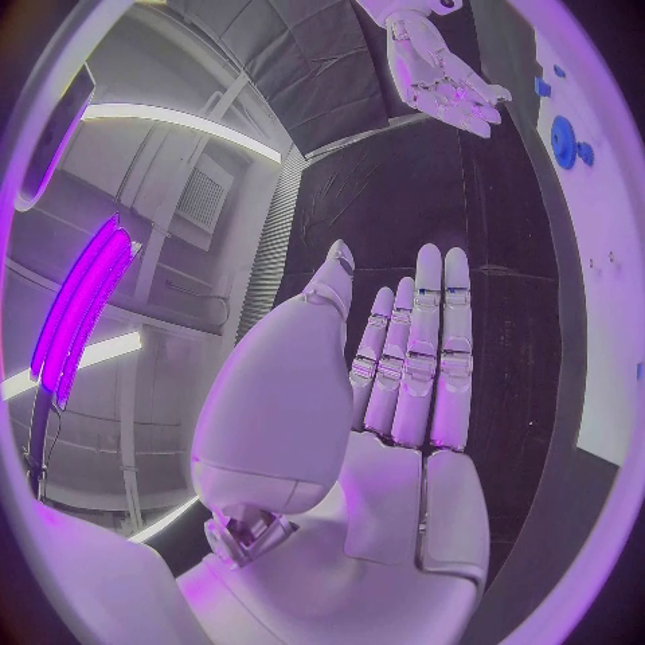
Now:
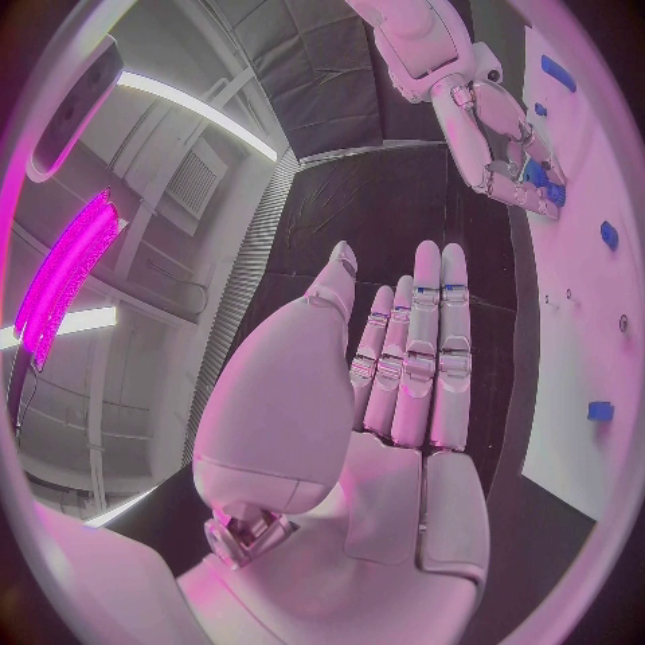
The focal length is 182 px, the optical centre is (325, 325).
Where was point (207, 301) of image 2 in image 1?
[229, 312]
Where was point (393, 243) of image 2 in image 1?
[413, 224]
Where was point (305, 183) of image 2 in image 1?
[314, 178]
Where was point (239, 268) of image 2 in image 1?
[258, 274]
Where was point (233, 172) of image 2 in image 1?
[239, 181]
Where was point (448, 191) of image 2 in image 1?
[463, 161]
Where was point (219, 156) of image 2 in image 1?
[224, 168]
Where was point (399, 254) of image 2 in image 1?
[419, 236]
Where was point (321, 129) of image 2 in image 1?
[324, 120]
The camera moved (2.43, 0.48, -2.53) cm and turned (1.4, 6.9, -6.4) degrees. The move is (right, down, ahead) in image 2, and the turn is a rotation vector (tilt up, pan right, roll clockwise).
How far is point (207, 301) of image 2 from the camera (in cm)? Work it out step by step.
In image 1: (229, 312)
Lens distortion: too large to triangulate
Depth ≈ 146.0 cm
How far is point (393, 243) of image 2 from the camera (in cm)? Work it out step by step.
In image 1: (413, 224)
Lens distortion: too large to triangulate
Depth ≈ 76.3 cm
